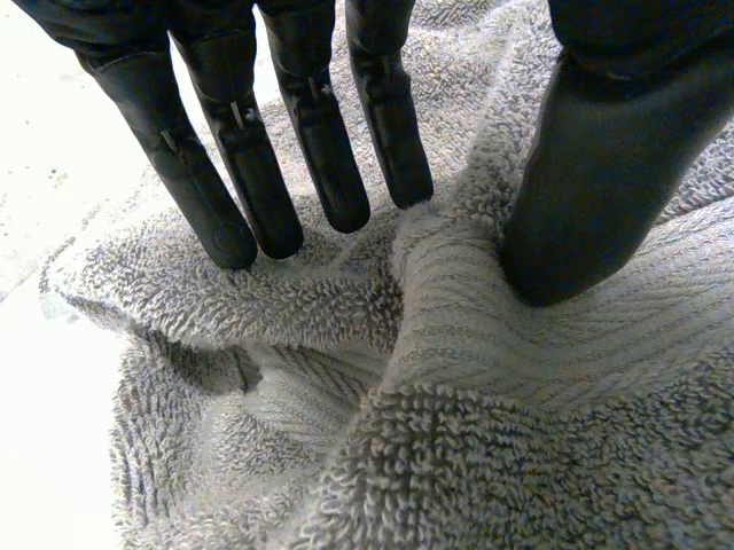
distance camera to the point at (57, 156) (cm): 61.9
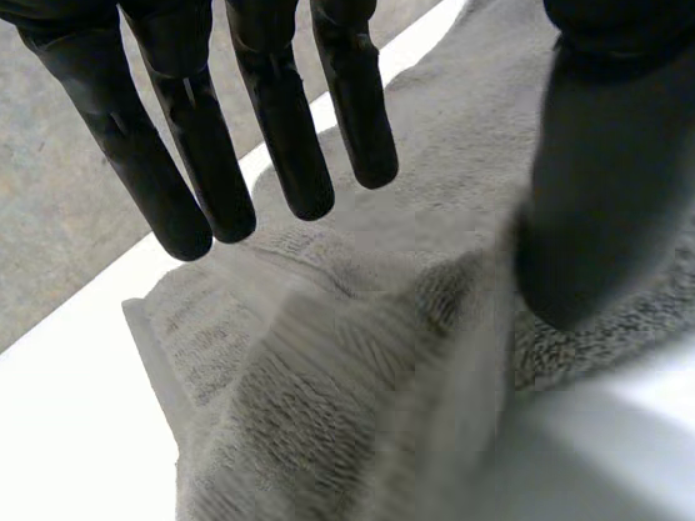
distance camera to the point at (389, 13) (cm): 71.8
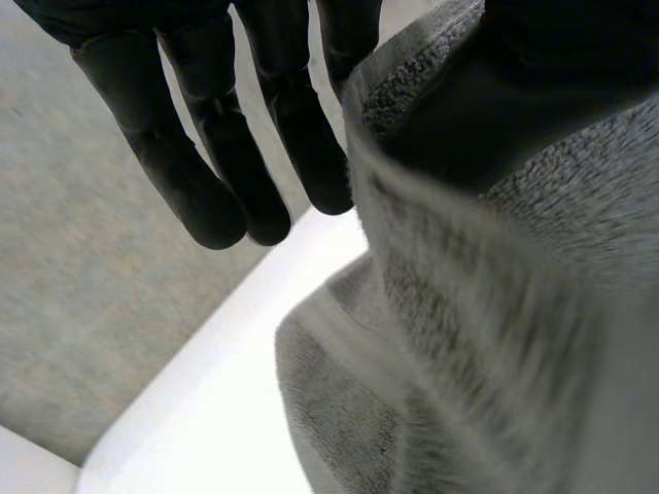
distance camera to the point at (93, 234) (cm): 56.9
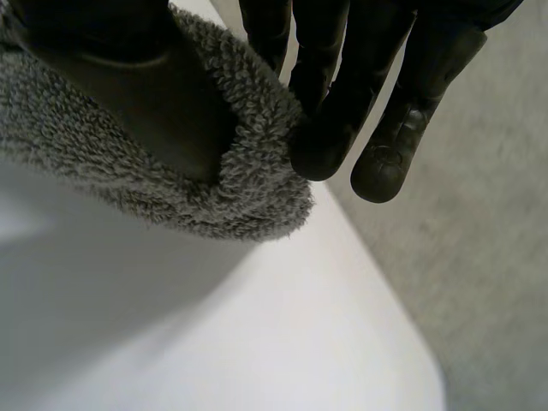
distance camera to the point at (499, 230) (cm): 53.0
